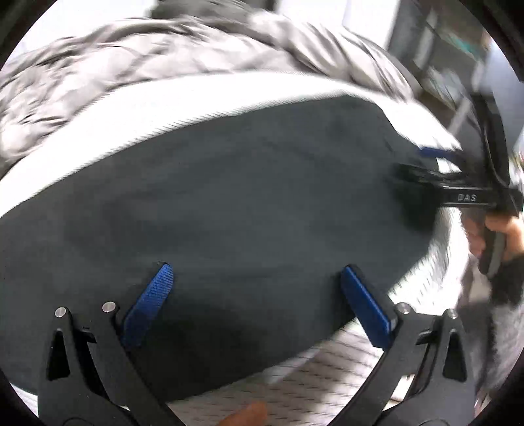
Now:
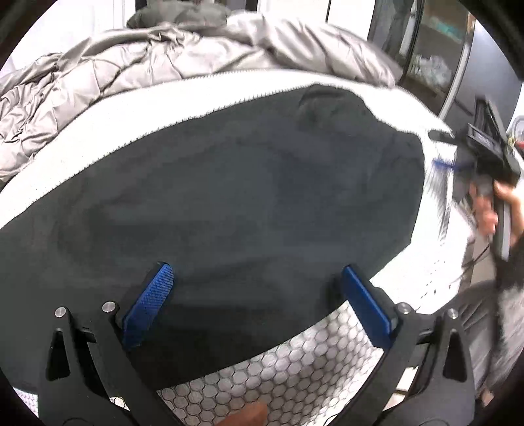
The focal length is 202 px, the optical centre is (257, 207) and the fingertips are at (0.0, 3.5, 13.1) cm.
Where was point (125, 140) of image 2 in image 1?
[149, 132]
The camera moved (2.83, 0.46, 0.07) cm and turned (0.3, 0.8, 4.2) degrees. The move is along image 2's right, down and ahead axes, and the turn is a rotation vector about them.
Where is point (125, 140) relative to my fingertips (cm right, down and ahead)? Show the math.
Match in image 1: (149, 132)
Lens distortion: too large to triangulate
Depth by eye ≈ 24.7 cm
Right of the camera ≈ -19.9 cm
Down from the camera ≈ -10.1 cm
Offset = (right, down, depth) − fingertips = (-19.9, -10.1, 24.7) − (0.0, 3.5, 13.1) = (-19.9, -13.6, 11.6) cm
Between the fingers? no
